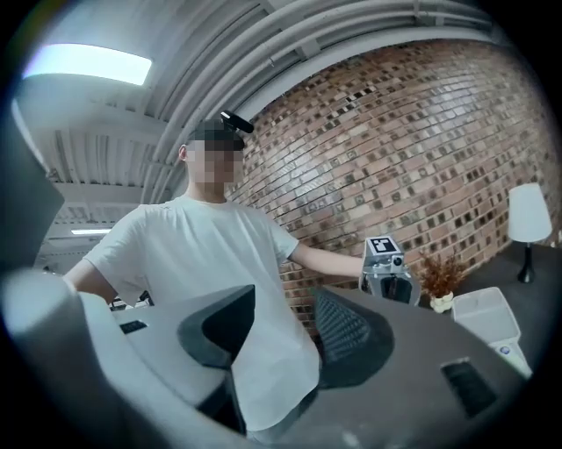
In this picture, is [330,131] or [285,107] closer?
[330,131]

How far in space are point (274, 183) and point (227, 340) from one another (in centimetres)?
89.6

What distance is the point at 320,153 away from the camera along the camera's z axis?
2.385 ft

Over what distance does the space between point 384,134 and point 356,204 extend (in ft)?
1.428

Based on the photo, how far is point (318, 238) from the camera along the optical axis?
74.8 cm

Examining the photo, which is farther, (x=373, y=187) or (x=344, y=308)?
(x=373, y=187)

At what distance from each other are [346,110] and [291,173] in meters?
0.535

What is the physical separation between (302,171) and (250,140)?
58.9 centimetres

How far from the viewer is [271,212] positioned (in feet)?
2.975

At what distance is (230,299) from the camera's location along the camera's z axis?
7.0cm

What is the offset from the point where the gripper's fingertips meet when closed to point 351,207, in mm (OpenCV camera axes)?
(377, -133, 546)

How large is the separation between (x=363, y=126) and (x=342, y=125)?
12.4 centimetres

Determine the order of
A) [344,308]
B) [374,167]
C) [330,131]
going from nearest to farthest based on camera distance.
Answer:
[344,308] < [374,167] < [330,131]

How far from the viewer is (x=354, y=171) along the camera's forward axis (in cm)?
63.7

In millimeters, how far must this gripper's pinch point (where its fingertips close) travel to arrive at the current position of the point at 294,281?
813

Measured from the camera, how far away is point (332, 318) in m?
0.072

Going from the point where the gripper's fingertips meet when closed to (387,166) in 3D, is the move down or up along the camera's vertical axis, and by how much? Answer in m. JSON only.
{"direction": "up", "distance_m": 0.345}

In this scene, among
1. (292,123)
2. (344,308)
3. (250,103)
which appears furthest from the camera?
(250,103)

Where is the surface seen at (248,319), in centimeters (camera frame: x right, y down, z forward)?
(-2.5, 7.3, 8.4)

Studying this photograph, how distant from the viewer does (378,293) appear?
19.3cm

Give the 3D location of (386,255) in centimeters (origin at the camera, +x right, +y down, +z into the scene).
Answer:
(22.5, 7.2, 23.7)

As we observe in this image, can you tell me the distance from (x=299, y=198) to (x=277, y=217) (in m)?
0.195

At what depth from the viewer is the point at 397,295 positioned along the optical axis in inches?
7.43

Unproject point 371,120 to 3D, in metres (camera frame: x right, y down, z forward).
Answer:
(0.511, -0.586, 0.561)

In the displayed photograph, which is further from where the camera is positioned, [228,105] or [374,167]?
[228,105]

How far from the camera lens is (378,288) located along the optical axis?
0.201m

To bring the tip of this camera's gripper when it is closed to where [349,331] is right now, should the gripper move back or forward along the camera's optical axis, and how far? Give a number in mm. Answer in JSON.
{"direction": "back", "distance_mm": 51}
